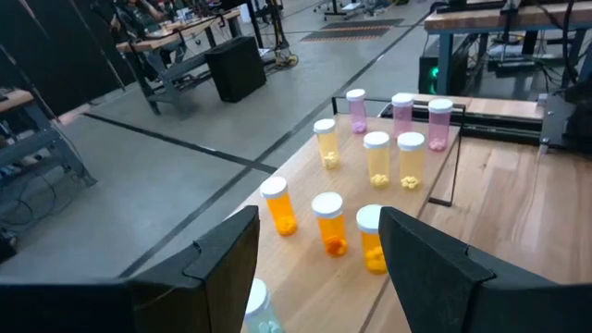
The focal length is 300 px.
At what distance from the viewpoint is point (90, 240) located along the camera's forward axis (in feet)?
6.343

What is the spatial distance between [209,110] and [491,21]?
8.683 ft

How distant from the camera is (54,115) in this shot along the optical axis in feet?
12.269

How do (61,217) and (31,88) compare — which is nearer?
(61,217)

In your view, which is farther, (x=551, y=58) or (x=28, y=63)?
(x=28, y=63)

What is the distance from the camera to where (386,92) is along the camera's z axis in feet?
8.814

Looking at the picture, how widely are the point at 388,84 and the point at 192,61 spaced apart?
203.9 cm

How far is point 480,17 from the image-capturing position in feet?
4.266

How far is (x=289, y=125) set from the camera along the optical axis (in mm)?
2600

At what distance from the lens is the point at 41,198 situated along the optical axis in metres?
2.483

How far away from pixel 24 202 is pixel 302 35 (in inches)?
162.49

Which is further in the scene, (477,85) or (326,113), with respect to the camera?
(326,113)

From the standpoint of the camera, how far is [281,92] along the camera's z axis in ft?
10.563

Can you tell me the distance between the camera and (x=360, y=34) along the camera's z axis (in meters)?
4.247

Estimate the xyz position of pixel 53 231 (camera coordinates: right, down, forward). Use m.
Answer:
(-1.726, 0.444, 2.089)

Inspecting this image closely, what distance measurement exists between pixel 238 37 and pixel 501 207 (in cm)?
341.0

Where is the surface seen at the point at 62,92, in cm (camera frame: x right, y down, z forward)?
(-298.7, -97.4, 375.8)

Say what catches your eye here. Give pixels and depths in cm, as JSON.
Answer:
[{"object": "green bottle", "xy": [260, 313], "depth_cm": 19.3}]
